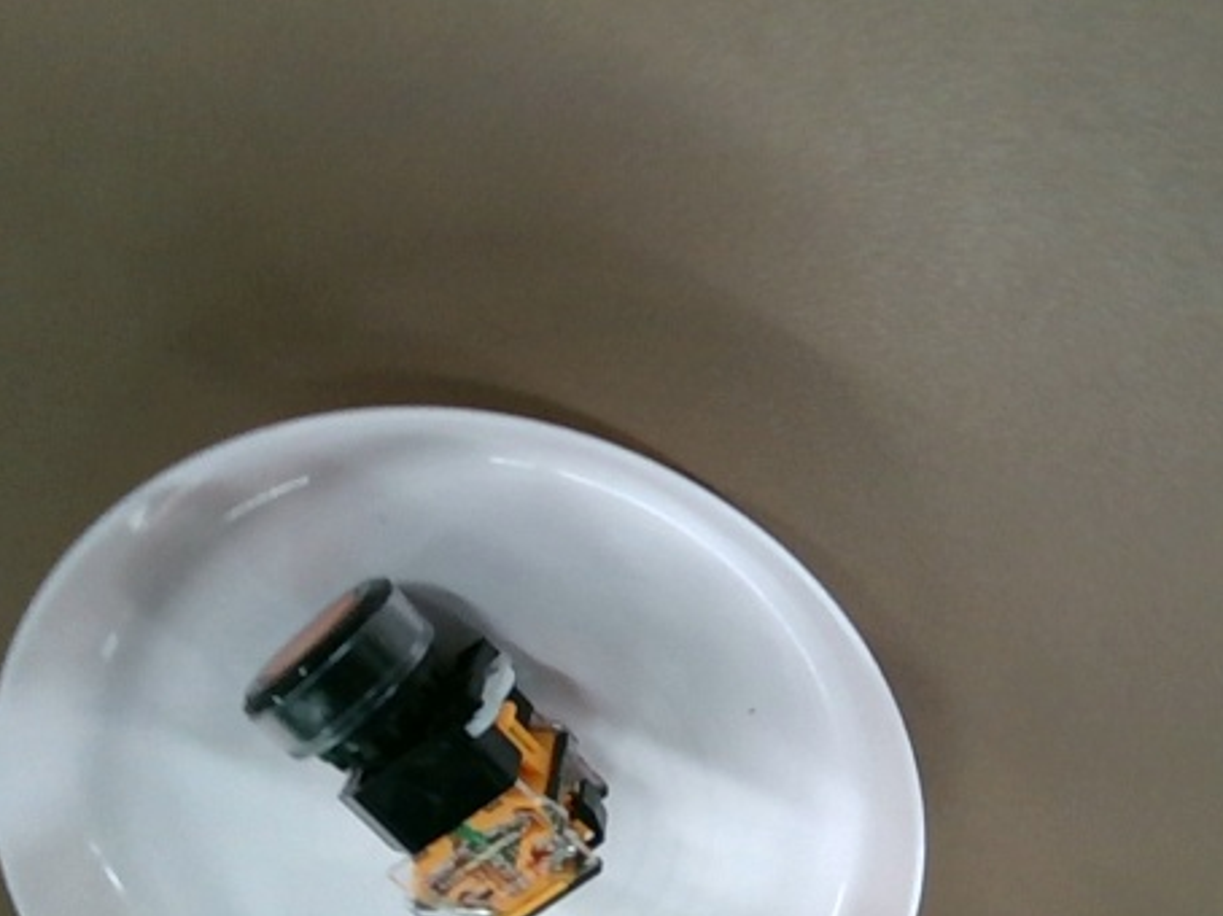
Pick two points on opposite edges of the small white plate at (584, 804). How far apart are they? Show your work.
True size ≈ 18.1 cm
Endpoints: (2, 667), (920, 883)
Size in pixels = √((920 - 2)² + (883 - 667)²) = 943 px
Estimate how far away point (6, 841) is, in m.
0.205
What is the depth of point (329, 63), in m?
0.173
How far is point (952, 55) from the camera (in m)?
0.172
